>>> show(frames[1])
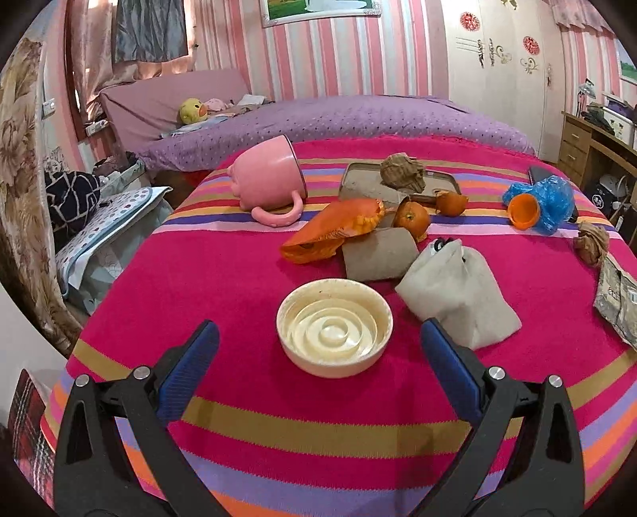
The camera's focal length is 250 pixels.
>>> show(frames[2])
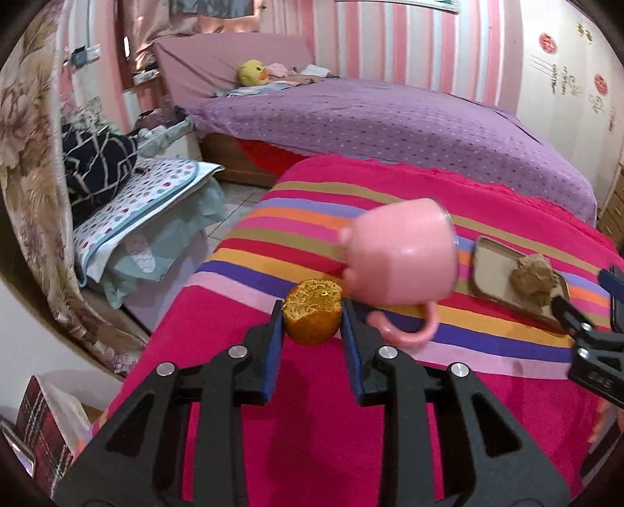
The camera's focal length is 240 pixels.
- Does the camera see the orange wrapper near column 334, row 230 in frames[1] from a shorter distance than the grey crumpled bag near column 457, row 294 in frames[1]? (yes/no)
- No.
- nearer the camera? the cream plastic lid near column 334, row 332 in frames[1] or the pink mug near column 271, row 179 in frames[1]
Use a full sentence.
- Between the cream plastic lid near column 334, row 332 in frames[1] and the pink mug near column 271, row 179 in frames[1], the one that comes first in depth is the cream plastic lid.
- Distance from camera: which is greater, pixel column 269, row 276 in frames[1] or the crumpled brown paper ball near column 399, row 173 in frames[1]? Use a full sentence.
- Between the crumpled brown paper ball near column 399, row 173 in frames[1] and pixel column 269, row 276 in frames[1], the one that lies farther from the camera is the crumpled brown paper ball near column 399, row 173 in frames[1].
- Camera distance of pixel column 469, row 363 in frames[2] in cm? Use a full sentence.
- The picture puts pixel column 469, row 363 in frames[2] at a depth of 13.8 centimetres.
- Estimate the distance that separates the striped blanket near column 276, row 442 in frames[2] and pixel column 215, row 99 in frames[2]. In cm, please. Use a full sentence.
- distance from the striped blanket near column 276, row 442 in frames[2] to pixel column 215, row 99 in frames[2] is roughly 153.4 centimetres
